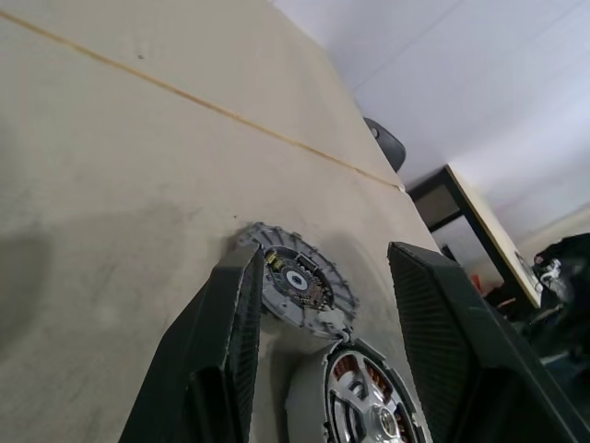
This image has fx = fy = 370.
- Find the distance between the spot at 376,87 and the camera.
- 94.3 cm
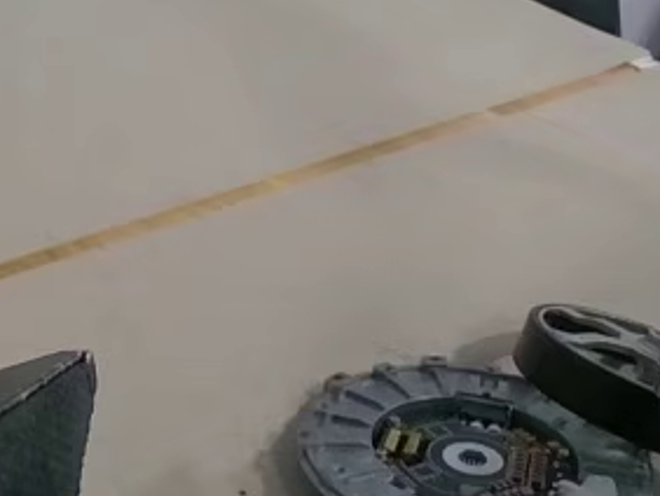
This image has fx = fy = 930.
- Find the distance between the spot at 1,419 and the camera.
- 7.6 cm
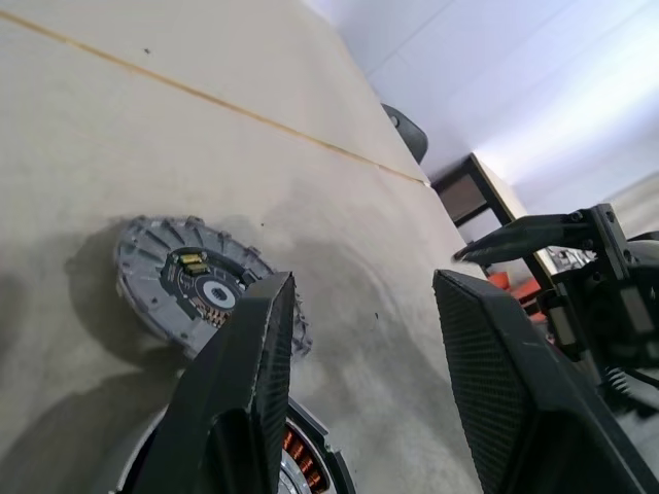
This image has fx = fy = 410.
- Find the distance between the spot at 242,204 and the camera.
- 23.1 cm
